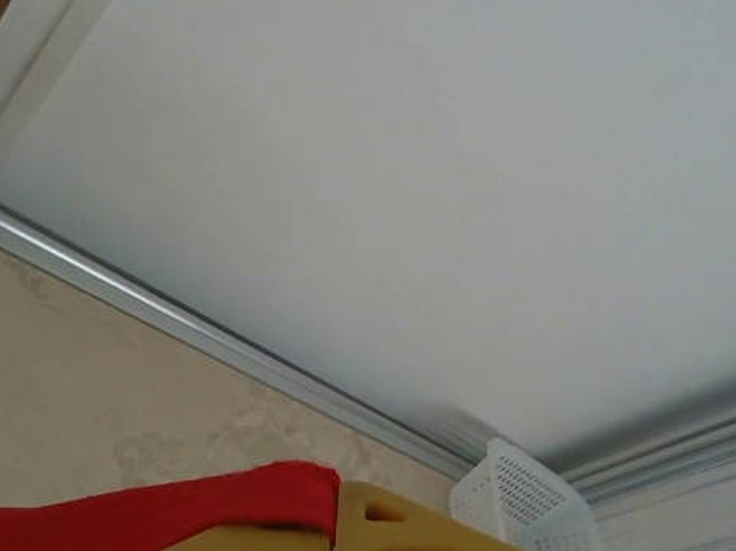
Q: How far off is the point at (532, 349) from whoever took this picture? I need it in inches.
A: ~34.5 in
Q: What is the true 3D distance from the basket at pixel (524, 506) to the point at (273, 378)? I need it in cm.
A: ~46.6 cm
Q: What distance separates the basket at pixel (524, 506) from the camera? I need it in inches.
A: ~37.9 in
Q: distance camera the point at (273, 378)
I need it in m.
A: ~0.759 m
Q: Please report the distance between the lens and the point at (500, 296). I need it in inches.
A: ~31.4 in
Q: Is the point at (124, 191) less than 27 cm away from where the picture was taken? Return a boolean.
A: false
